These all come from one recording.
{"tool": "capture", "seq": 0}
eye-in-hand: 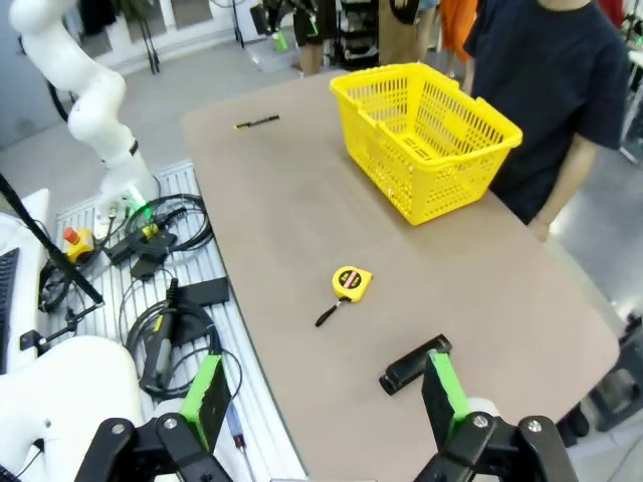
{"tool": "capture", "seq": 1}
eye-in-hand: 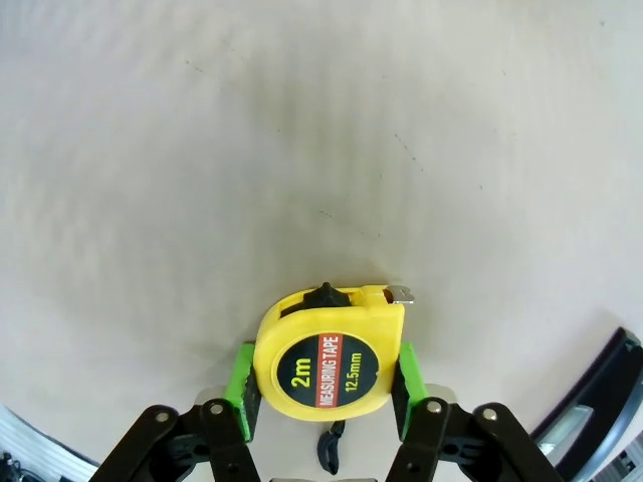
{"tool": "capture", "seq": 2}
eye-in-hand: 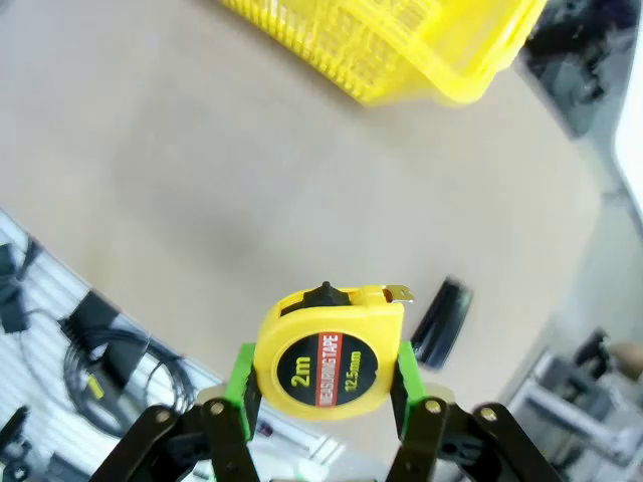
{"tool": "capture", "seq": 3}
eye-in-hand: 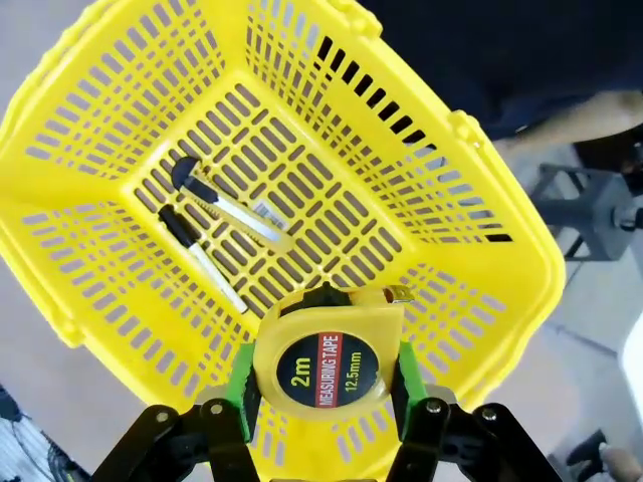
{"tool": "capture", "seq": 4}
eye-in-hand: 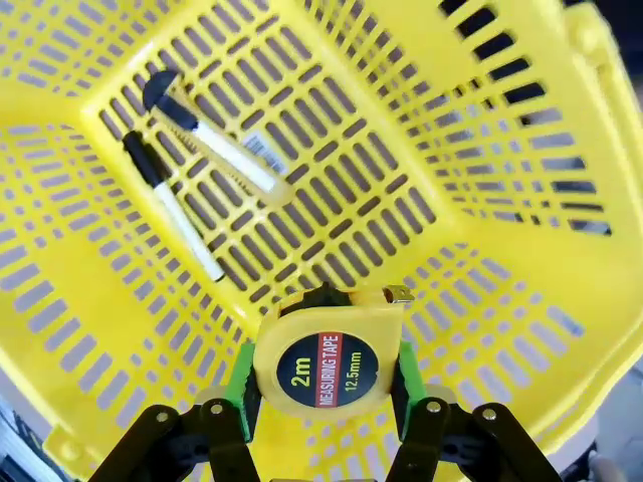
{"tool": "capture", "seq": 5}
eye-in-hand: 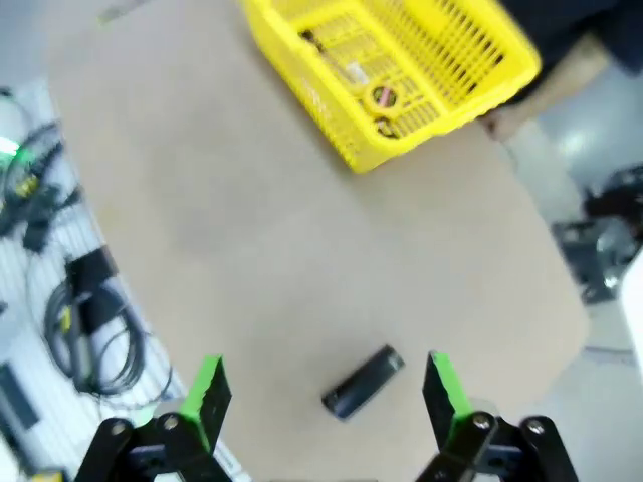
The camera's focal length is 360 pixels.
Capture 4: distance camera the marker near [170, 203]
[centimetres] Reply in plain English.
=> The marker near [170, 203] sits 25.8 cm from the camera.
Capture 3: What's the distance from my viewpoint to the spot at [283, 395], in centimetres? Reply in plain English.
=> The range from the camera to the spot at [283, 395] is 12.3 cm.
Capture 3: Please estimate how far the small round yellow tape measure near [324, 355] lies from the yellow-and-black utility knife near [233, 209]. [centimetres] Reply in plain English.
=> Between the small round yellow tape measure near [324, 355] and the yellow-and-black utility knife near [233, 209], the distance is 25.7 cm.
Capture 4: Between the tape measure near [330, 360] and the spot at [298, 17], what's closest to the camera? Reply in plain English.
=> In the depth comparison of the tape measure near [330, 360] and the spot at [298, 17], the closer one is the tape measure near [330, 360].
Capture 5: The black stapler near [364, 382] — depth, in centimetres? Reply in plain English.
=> From the look of it, the black stapler near [364, 382] is 43.1 cm from the camera.
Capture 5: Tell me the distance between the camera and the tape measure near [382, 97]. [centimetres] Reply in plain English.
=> The depth of the tape measure near [382, 97] is 49.9 cm.
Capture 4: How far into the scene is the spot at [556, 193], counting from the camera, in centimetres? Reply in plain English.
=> The range from the camera to the spot at [556, 193] is 14.9 cm.
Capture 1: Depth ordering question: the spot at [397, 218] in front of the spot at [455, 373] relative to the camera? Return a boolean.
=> True
